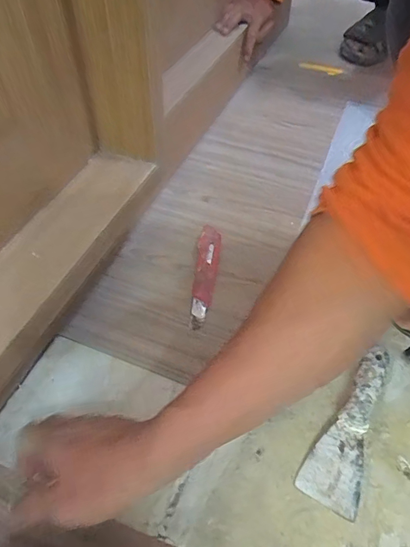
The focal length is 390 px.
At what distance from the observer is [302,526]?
14.50 inches

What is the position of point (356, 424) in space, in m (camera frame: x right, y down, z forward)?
(0.162, 0.161, 0.418)

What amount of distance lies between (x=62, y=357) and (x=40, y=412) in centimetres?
6.7

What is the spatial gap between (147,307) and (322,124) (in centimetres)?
56.9

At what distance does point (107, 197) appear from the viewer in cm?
43.5

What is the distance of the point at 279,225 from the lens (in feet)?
2.068

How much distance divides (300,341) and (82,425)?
0.192 m

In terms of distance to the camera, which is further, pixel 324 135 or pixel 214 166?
pixel 324 135

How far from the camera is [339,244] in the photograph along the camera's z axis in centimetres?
25.0

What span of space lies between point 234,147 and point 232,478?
0.578 m

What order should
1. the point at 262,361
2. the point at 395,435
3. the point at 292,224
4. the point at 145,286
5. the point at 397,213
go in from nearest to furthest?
the point at 397,213
the point at 262,361
the point at 395,435
the point at 145,286
the point at 292,224

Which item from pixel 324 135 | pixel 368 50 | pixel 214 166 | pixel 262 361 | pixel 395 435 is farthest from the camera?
pixel 368 50

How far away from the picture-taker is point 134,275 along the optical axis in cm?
56.2

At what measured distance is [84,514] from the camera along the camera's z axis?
0.873 ft

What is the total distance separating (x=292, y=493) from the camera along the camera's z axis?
387 millimetres

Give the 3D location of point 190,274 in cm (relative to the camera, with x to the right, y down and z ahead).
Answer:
(-2.1, 0.2, 56.4)

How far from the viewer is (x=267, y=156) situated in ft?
2.383

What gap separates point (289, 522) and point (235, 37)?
816 mm

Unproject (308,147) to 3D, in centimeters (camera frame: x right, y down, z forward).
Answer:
(20.1, -24.5, 75.9)

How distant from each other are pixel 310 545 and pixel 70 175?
43.6 cm

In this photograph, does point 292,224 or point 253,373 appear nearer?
point 253,373

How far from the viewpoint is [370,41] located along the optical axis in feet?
3.173

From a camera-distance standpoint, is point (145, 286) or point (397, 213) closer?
point (397, 213)
